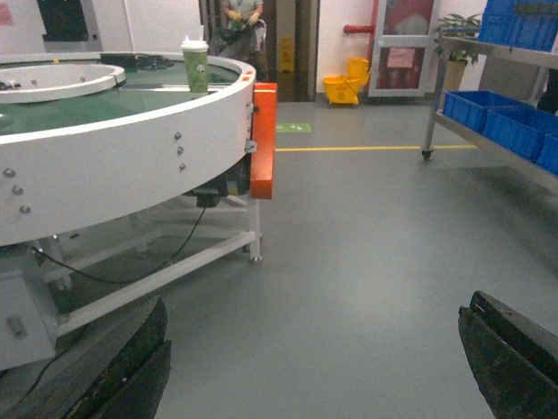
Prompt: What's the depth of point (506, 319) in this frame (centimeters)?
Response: 9.0 cm

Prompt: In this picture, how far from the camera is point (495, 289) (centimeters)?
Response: 157.8 cm

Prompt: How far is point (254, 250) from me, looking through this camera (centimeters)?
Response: 172.9 cm

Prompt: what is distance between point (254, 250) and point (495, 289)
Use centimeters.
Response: 109.7 cm

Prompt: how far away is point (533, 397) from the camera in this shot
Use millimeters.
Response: 73 mm

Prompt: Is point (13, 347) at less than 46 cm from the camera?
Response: nope

